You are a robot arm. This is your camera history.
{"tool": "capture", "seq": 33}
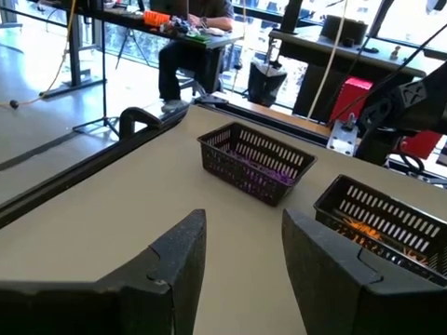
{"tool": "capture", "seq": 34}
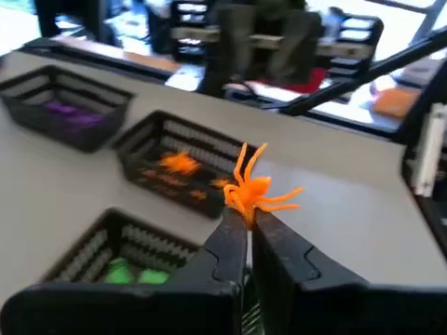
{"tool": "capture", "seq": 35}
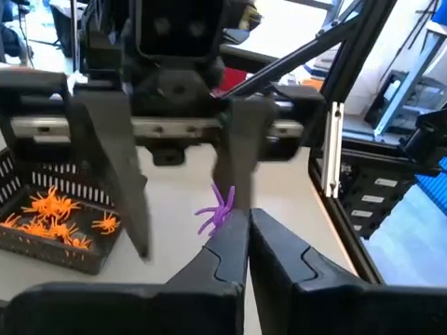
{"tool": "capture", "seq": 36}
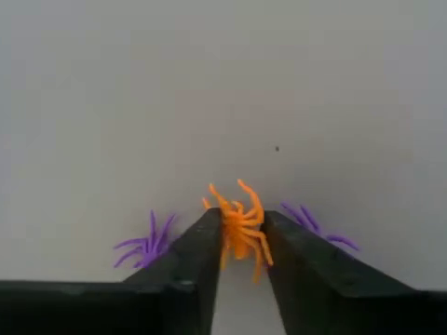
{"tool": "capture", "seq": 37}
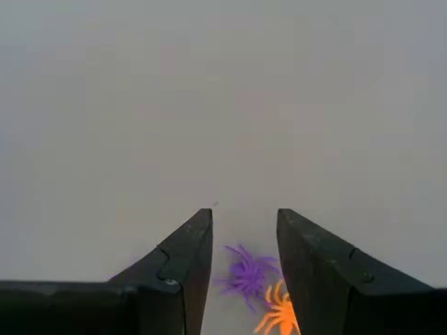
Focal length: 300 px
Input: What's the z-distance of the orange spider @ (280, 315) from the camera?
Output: 0.15 m
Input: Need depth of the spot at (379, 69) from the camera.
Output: 0.18 m
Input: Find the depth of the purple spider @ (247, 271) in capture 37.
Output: 0.16 m
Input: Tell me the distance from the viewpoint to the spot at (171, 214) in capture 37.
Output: 0.17 m
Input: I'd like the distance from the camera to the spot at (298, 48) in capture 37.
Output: 0.19 m
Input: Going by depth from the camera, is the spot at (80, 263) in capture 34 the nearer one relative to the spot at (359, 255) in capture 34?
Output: yep
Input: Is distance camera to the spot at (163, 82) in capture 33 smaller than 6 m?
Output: yep
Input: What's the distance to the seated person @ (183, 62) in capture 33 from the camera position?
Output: 2.51 m
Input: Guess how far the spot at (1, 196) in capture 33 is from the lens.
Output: 1.51 m
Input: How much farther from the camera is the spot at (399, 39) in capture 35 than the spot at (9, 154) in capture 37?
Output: 2.62 m
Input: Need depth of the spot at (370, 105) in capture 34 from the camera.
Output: 2.83 m
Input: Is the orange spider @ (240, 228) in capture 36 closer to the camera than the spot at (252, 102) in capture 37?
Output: yep
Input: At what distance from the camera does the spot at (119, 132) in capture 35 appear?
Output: 0.14 m
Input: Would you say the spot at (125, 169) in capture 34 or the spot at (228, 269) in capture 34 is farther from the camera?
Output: the spot at (125, 169) in capture 34
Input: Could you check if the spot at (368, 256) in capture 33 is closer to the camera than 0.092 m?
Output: yep
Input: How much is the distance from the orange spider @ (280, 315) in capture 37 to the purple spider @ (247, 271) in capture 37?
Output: 0.03 m
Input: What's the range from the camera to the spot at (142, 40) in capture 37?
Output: 0.20 m
